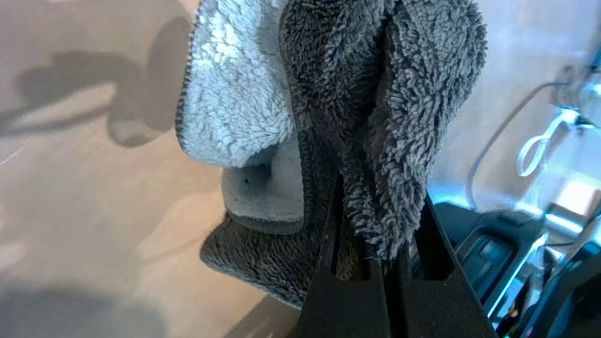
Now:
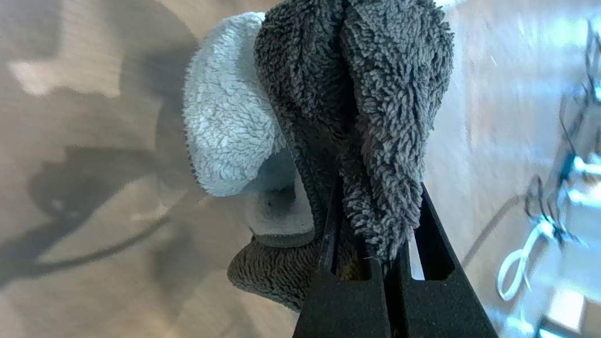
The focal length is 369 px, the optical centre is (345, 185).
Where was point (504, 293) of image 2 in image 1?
[522, 170]
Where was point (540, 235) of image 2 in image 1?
[562, 123]
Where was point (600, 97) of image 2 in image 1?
out of view
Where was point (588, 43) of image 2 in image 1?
out of view
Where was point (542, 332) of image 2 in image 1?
[548, 216]
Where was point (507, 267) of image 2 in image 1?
[529, 149]
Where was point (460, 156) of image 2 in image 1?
[502, 38]
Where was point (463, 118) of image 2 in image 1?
[509, 1]
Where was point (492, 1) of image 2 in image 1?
out of view
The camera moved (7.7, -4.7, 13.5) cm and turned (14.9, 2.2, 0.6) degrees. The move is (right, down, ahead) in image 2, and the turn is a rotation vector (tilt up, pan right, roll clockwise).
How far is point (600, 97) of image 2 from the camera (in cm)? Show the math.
Same point in image 1: out of view, so can't triangulate
Depth ≈ 143.4 cm
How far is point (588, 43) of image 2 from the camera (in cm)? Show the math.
Same point in image 1: out of view, so can't triangulate
Depth ≈ 116.4 cm
